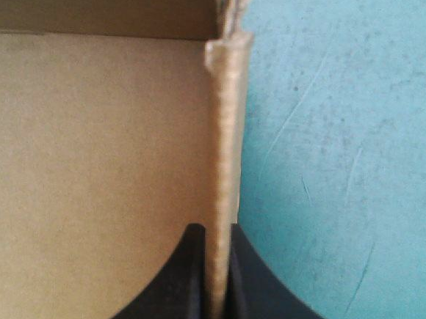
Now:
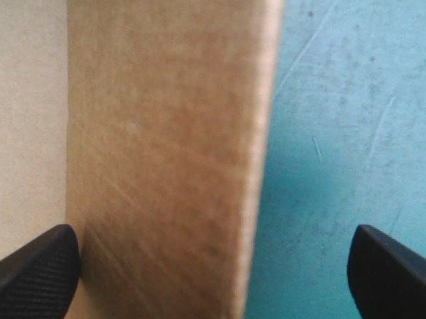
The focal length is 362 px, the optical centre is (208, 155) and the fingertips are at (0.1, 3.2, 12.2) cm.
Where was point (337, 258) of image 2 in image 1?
[326, 282]
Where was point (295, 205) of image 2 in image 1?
[290, 235]
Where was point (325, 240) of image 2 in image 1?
[315, 266]
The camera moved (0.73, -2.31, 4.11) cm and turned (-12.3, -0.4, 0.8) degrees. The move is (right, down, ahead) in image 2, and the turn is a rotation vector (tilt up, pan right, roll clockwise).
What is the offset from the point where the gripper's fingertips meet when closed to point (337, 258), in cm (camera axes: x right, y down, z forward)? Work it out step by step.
In image 1: (326, 282)
Lens distortion: small
Corrected for the turn = (326, 282) rotated by (12.3, 0.4, -0.8) degrees = (324, 198)
Shift in y = 198 - 258 = -60 px
Pixels from centre = 198 - 155 = 43 px
Depth = (focal length * move down - pixels from centre * move ahead) / shift = (362 * (-2.31) - 43 * 4.11) / (-60) = (-836.22 - 176.73) / (-60) = -1012.95 / (-60) = 16.9 cm
Right of the camera = (x - centre x) * depth / focal length = (337 - 208) * 16.9 / 362 = 6.0 cm
Down from the camera = (y - centre y) * depth / focal length = (258 - 155) * 16.9 / 362 = 4.8 cm
From the fingertips = (right, down, depth) - fingertips = (6.0, 4.8, 16.9) - (0.1, 3.2, 12.2) = (5.9, 1.6, 4.7) cm
Between the fingers? no
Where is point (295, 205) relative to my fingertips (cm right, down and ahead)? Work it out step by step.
In image 1: (290, 235)
Lens distortion: small
Corrected for the turn = (290, 235) rotated by (12.3, 0.4, -0.8) degrees = (291, 155)
Shift in y = 155 - 205 = -50 px
Pixels from centre = 155 - 155 = 0 px
Depth = (focal length * move down - pixels from centre * move ahead) / shift = (362 * (-2.31) - 0 * 4.11) / (-50) = (-836.22 - 0) / (-50) = -836.22 / (-50) = 16.7 cm
Right of the camera = (x - centre x) * depth / focal length = (295 - 208) * 16.7 / 362 = 4.0 cm
Down from the camera = (y - centre y) * depth / focal length = (205 - 155) * 16.7 / 362 = 2.3 cm
From the fingertips = (right, down, depth) - fingertips = (4.0, 2.3, 16.7) - (0.1, 3.2, 12.2) = (3.9, -0.9, 4.5) cm
Between the fingers? no
